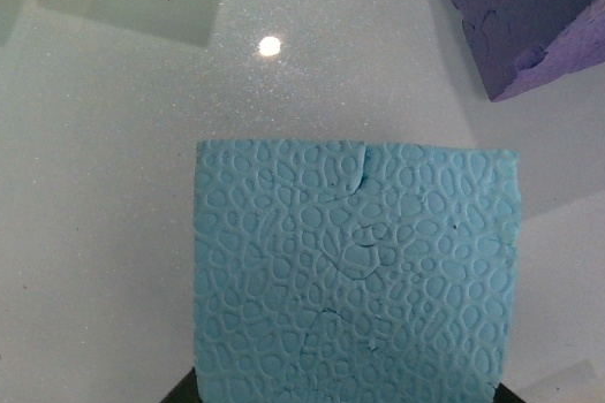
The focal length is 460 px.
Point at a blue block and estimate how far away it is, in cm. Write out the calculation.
Position in the image: (357, 264)
Endpoints: (195, 304), (509, 316)
Span in pixels = √((509 - 195)² + (316 - 304)²) = 314 px
True span ≈ 5.4 cm
Depth = focal length × true span / span in pixels = 460 × 5.4 / 314 = 7.9 cm
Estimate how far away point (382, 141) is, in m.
0.149
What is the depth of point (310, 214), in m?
0.080
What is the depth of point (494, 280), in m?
0.079
